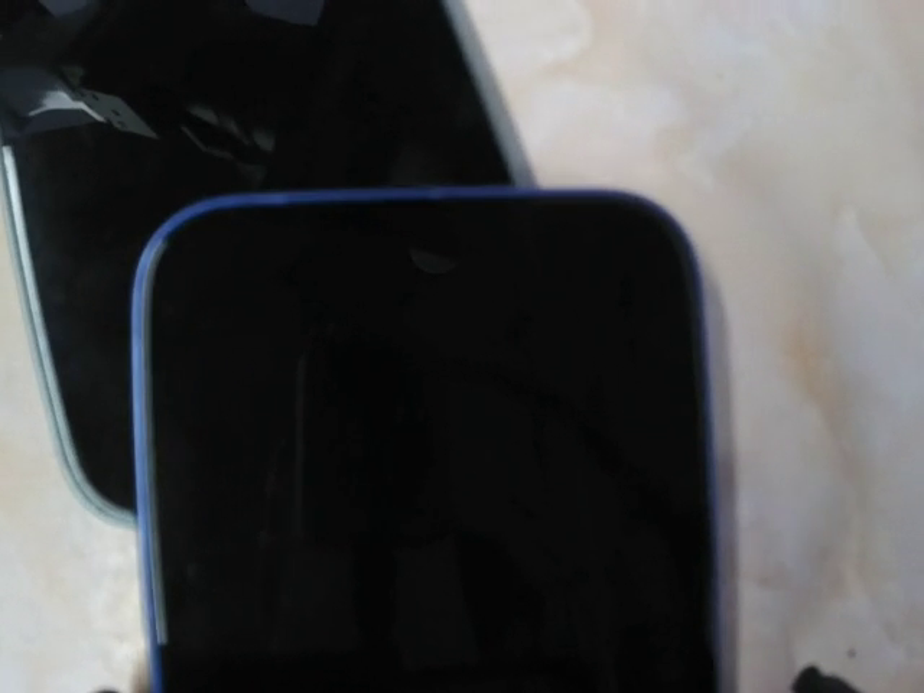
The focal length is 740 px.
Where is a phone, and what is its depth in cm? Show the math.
Pixel: (425, 465)
Opposite edges: (136, 443), (709, 438)
Apparent size = sqrt((709 - 136)^2 + (443 - 438)^2) = 573 px
True size ≈ 7.3 cm
Distance = focal length * true size / apparent size = 740 * 7.3 / 573 = 9.4 cm
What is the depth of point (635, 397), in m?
0.091
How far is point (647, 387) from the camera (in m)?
0.091
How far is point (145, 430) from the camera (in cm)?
8.4
